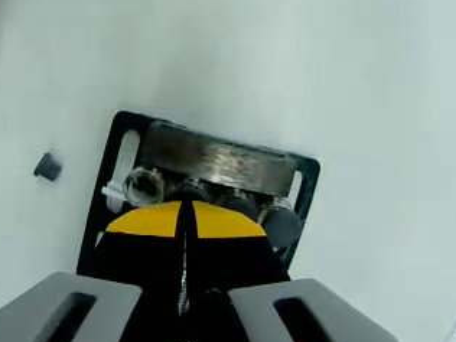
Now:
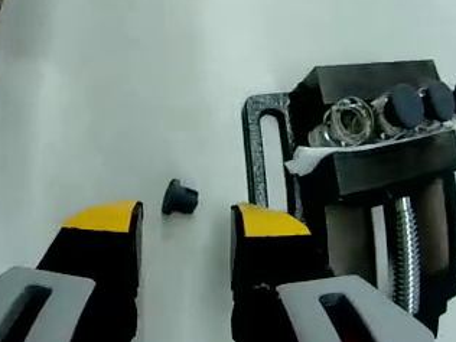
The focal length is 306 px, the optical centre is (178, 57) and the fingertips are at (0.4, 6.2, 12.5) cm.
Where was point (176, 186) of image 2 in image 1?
[48, 158]
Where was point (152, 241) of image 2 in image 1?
[28, 189]
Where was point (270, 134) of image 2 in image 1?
[127, 147]
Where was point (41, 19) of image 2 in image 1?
out of view
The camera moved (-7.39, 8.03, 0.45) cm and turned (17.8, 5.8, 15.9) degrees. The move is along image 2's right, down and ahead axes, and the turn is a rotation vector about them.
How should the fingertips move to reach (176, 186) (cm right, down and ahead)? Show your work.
Match in image 1: (48, 158)
Lens distortion: too large to triangulate
Depth by eye ≈ 13.6 cm
Right of the camera ≈ -0.1 cm
Down from the camera ≈ 6.1 cm
Offset = (right, down, depth) - fingertips = (-0.1, 6.1, 13.6) - (0.4, 6.2, 12.5) = (-0.5, -0.1, 1.1) cm
Would the fingertips close on that exact spot? maybe
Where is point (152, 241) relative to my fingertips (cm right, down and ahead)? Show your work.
Match in image 1: (28, 189)
Lens distortion: too large to triangulate
Depth by eye ≈ 13.1 cm
Right of the camera ≈ -1.3 cm
Down from the camera ≈ 9.1 cm
Offset = (right, down, depth) - fingertips = (-1.3, 9.1, 13.1) - (0.4, 6.2, 12.5) = (-1.7, 2.9, 0.6) cm
Would the fingertips close on that exact spot? no
